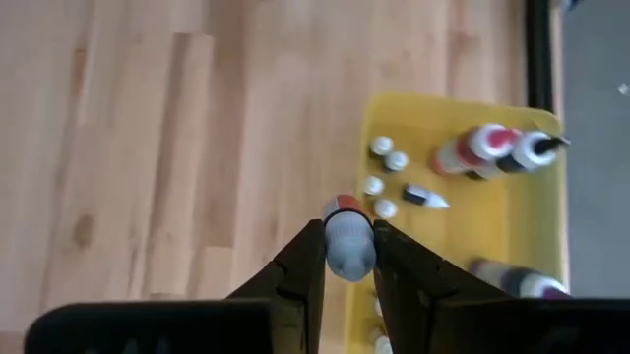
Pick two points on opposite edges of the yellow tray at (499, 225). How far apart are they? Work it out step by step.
True size ≈ 20.8 cm
Opposite edges: (359, 171), (560, 196)
Size in pixels = sqrt((560 - 359)^2 + (196 - 171)^2) = 203 px
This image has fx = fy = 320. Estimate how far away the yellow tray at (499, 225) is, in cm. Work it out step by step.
Depth = focal length * true size / size in pixels = 320 * 20.8 / 203 = 32.8 cm
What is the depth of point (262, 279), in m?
0.065
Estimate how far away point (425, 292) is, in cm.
6.2
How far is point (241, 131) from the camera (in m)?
0.351
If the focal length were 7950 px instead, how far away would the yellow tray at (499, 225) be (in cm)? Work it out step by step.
Depth = focal length * true size / size in pixels = 7950 * 20.8 / 203 = 814.6 cm
